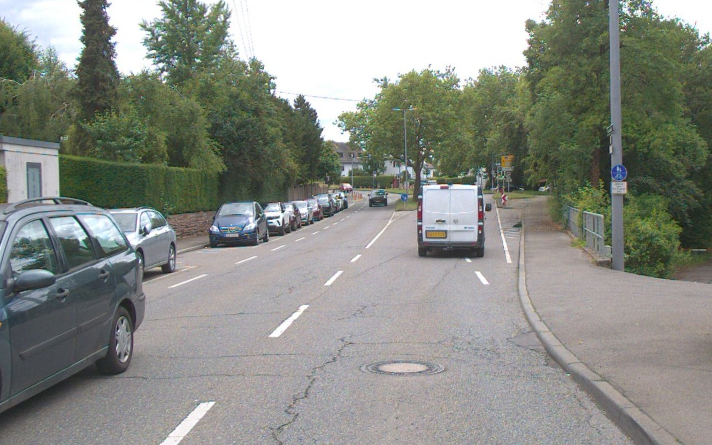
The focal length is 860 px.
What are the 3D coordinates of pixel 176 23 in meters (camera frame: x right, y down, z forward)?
(-11.99, -12.72, 58.50)

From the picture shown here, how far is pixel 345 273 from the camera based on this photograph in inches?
698

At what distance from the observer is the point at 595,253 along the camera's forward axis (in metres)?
21.8

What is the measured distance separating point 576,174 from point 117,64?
19.9 m

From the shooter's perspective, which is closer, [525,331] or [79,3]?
[525,331]

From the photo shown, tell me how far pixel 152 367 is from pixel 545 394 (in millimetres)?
3378

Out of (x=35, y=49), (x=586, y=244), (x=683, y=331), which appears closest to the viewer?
(x=683, y=331)

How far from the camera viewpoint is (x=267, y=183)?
5380cm

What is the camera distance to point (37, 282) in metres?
6.27

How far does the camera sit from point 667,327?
9456 millimetres

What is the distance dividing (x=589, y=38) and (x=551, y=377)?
1409 inches

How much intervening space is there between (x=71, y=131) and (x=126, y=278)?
3148 centimetres

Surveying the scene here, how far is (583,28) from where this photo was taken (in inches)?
1432

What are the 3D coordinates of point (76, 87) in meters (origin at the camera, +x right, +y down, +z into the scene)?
(-12.80, -5.90, 40.40)

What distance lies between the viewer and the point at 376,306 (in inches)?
482

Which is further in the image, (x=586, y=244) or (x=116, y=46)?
(x=116, y=46)

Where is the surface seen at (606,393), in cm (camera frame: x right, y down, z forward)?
(191, 125, 651)

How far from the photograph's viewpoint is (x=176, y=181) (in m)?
34.9

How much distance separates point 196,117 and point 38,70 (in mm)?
8889

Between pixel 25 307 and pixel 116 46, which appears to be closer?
pixel 25 307

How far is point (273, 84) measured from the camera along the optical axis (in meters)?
57.4

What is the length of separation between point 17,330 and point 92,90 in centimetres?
3024

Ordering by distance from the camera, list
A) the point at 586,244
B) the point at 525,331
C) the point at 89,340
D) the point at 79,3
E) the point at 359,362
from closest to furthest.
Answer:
the point at 89,340 → the point at 359,362 → the point at 525,331 → the point at 586,244 → the point at 79,3
